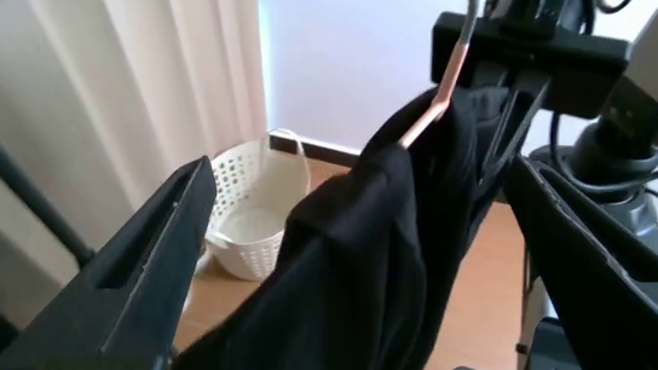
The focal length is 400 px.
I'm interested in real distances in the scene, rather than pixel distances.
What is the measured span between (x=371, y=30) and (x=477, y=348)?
109.6cm

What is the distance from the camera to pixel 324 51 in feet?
4.591

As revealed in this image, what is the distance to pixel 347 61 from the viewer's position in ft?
4.594

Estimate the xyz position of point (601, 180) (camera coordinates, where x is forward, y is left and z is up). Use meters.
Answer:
(0.455, -0.322, 0.005)

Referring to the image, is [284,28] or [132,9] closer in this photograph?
[132,9]

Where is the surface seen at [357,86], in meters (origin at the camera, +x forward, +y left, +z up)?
(1.466, -0.107, 0.368)

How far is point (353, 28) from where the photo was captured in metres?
1.300

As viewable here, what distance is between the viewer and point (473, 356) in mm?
1248

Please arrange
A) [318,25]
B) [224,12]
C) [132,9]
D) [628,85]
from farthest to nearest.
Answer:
1. [318,25]
2. [224,12]
3. [132,9]
4. [628,85]

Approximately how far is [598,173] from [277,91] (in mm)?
1306

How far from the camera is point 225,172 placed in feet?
4.512

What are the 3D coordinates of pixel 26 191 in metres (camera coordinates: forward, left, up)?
(0.408, 0.314, -0.007)

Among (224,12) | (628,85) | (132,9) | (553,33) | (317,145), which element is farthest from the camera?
(317,145)

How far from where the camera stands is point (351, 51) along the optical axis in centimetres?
136.8

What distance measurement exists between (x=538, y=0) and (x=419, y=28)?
104.2 cm

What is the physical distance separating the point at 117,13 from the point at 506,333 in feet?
4.557

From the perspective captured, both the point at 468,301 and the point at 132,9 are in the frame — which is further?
the point at 468,301

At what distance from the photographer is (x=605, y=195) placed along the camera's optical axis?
46.3cm

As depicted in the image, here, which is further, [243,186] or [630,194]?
[243,186]

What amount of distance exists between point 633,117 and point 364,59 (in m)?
1.057

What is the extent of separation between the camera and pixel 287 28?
4.490 ft

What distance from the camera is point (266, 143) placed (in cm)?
142.1

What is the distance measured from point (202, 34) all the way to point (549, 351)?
2.990 feet
